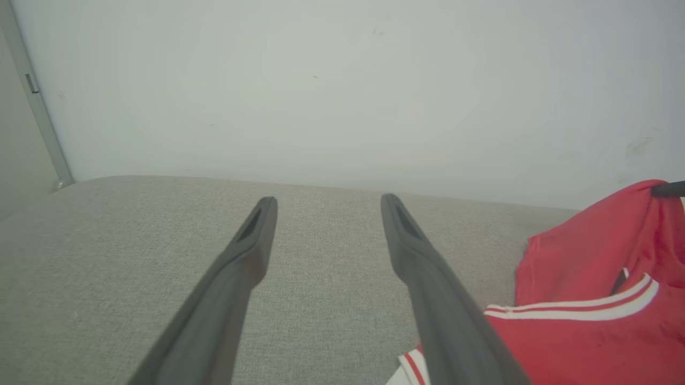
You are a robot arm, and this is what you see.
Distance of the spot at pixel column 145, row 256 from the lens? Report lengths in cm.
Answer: That's 25.9 centimetres.
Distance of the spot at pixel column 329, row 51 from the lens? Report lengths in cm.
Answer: That's 49.7 centimetres.
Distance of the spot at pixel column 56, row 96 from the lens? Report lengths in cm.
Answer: That's 50.2 centimetres.
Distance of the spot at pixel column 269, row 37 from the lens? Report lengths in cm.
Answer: That's 48.0 centimetres.
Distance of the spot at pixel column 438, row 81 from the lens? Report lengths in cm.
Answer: That's 53.2 centimetres.
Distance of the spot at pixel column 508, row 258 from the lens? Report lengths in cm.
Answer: That's 32.0 centimetres.
